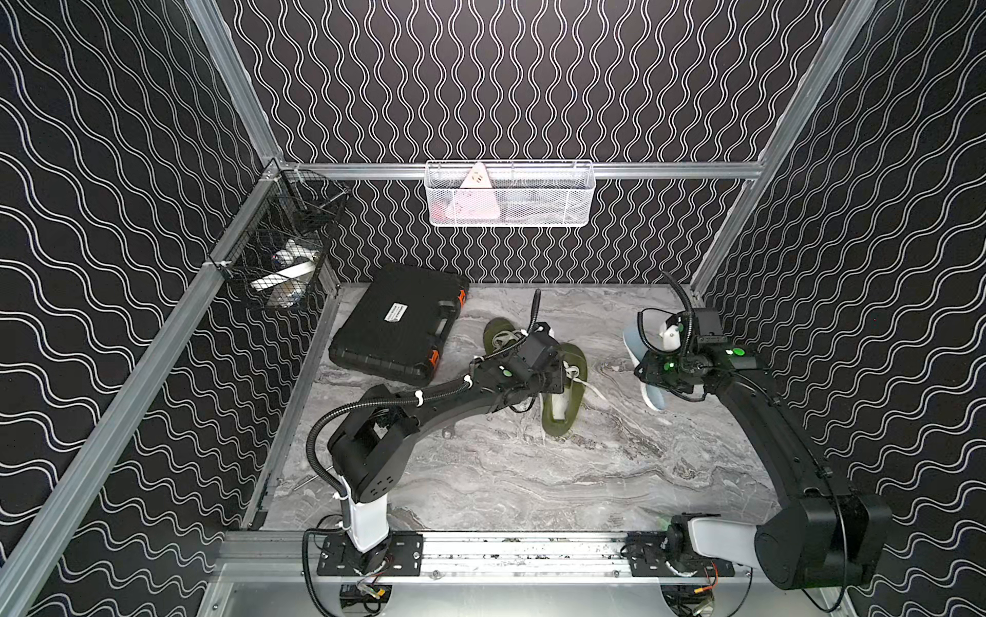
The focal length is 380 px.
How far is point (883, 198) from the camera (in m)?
0.652
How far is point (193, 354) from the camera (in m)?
0.693
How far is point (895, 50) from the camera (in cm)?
64.9
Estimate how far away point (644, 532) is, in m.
0.793
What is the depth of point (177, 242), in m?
0.658
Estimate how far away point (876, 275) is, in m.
0.661
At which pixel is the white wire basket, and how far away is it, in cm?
(536, 200), 96.6 cm
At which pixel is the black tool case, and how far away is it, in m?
(395, 320), 1.048 m
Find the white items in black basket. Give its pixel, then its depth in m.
(294, 267), 0.762 m
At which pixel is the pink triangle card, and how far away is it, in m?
(475, 198), 0.913 m
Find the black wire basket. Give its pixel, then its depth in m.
(276, 251), 0.858 m
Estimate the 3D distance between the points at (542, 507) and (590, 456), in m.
0.164
